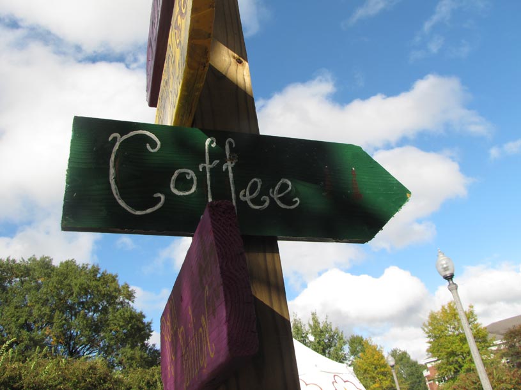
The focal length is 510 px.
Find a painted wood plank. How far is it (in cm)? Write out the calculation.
Pixel: (223, 170)
Edges: (67, 173), (407, 196)
Apparent span = √((407 - 67)² + (196 - 173)²) = 341 px
True span ≈ 54.0 cm
Distance = focal length × true span / apparent span = 510 × 54.0 / 341 = 80.8 cm
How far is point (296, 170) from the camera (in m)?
0.82
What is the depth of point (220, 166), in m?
0.81
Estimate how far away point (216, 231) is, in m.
0.74
